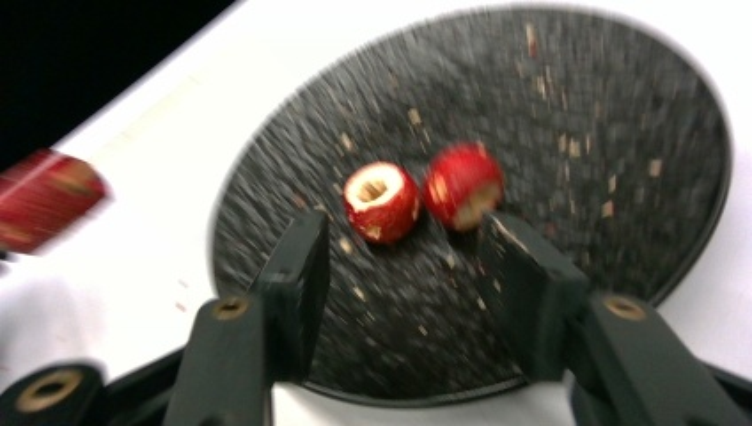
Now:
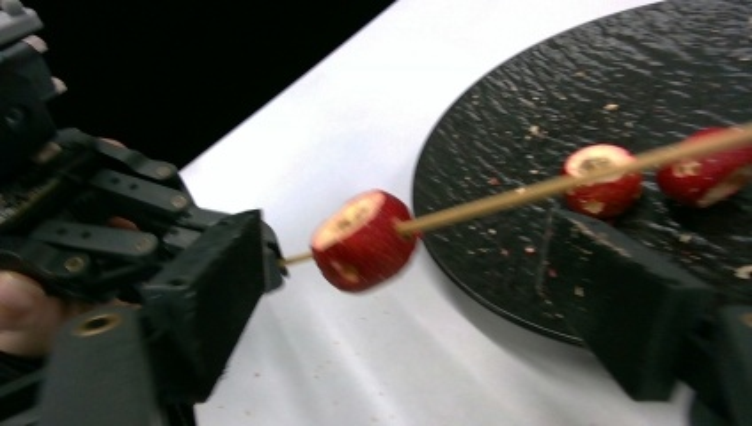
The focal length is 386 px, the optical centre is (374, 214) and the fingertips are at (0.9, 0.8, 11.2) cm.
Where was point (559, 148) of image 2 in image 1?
[364, 161]
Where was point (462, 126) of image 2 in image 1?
[279, 140]
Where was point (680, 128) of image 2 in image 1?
[466, 140]
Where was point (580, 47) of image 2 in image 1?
[398, 52]
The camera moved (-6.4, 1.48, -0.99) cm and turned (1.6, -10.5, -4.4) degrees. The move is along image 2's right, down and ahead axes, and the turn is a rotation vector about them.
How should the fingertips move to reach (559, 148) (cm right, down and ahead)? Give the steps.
Match in image 1: (364, 161)
Lens distortion: small
Without the rotation = (364, 161) rotated by (-1.6, 10.5, 4.4) degrees = (439, 173)
Shift in x = 439 - 559 = -120 px
Pixels from centre = 439 - 374 = 65 px
Depth = (focal length * move right - pixels from centre * move ahead) / shift = (386 * (-6.4) - 65 * (-0.99)) / (-120) = (-2470.4 - (-64.35)) / (-120) = -2406.05 / (-120) = 20.1 cm
Right of the camera = (x - centre x) * depth / focal length = (559 - 374) * 20.1 / 386 = 9.6 cm
Down from the camera = (y - centre y) * depth / focal length = (148 - 214) * 20.1 / 386 = -3.4 cm
Offset = (right, down, depth) - fingertips = (9.6, -3.4, 20.1) - (0.9, 0.8, 11.2) = (8.7, -4.2, 8.9) cm
Between the fingers? no
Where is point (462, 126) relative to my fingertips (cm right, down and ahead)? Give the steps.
Match in image 1: (279, 140)
Lens distortion: small
Without the rotation = (279, 140) rotated by (-1.6, 10.5, 4.4) degrees = (357, 149)
Shift in x = 357 - 462 = -105 px
Pixels from centre = 357 - 374 = -17 px
Depth = (focal length * move right - pixels from centre * move ahead) / shift = (386 * (-6.4) - (-17) * (-0.99)) / (-105) = (-2470.4 - 16.83) / (-105) = -2487.23 / (-105) = 23.7 cm
Right of the camera = (x - centre x) * depth / focal length = (462 - 374) * 23.7 / 386 = 5.4 cm
Down from the camera = (y - centre y) * depth / focal length = (126 - 214) * 23.7 / 386 = -5.4 cm
Offset = (right, down, depth) - fingertips = (5.4, -5.4, 23.7) - (0.9, 0.8, 11.2) = (4.5, -6.2, 12.5) cm
Between the fingers? no
